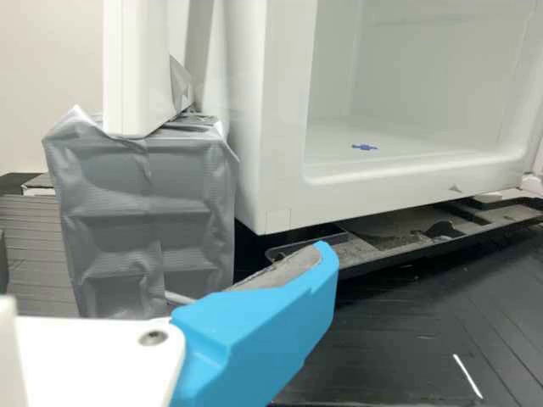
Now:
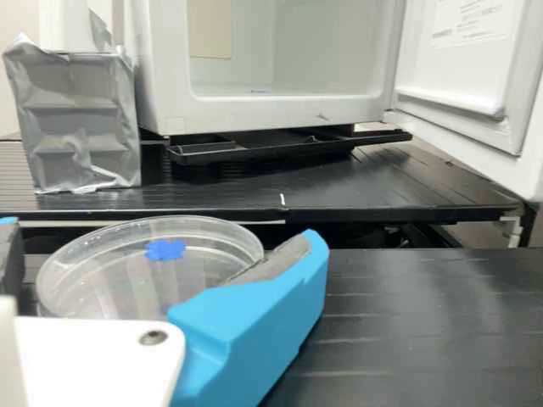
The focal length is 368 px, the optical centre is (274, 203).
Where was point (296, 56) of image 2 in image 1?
[387, 91]
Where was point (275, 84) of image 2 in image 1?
[353, 121]
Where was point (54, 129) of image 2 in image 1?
[116, 244]
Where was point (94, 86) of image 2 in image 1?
[180, 184]
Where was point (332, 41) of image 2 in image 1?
[446, 78]
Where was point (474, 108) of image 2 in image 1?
out of view
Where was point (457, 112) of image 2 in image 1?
out of view
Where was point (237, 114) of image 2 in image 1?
[356, 196]
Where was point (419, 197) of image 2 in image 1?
out of view
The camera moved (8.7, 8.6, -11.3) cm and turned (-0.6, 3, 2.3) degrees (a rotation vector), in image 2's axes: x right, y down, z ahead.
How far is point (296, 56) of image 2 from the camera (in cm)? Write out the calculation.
In image 1: (387, 91)
Lens distortion: small
With the camera's turn undone = (387, 91) rotated by (0.6, -3, -2.3) degrees = (362, 84)
Disparity in x = 362 - 296 = 66 px
Pixels from centre = 362 - 274 = 88 px
Depth = (focal length · move right - pixels from centre · move ahead) / disparity = (368 · 8.7 - 88 · (-11.3)) / 66 = (3201.6 - (-994.4)) / 66 = 4196 / 66 = 63.6 cm
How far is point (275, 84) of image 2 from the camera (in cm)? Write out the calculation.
In image 1: (353, 121)
Lens distortion: small
With the camera's turn undone = (353, 121) rotated by (0.6, -3, -2.3) degrees = (330, 115)
Disparity in x = 330 - 275 = 55 px
Pixels from centre = 330 - 274 = 56 px
Depth = (focal length · move right - pixels from centre · move ahead) / disparity = (368 · 8.7 - 56 · (-11.3)) / 55 = (3201.6 - (-632.8)) / 55 = 3834.4 / 55 = 69.7 cm
